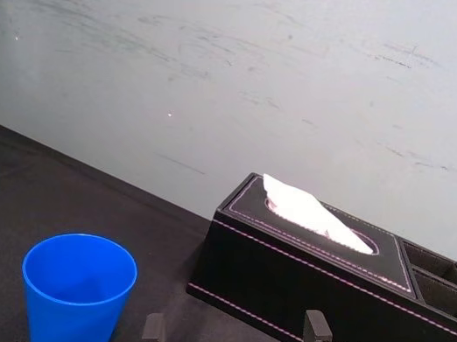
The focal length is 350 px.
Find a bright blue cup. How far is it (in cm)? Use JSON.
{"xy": [80, 275], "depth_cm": 23.7}
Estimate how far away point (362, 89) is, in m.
0.575
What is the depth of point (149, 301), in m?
0.306
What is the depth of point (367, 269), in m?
0.278
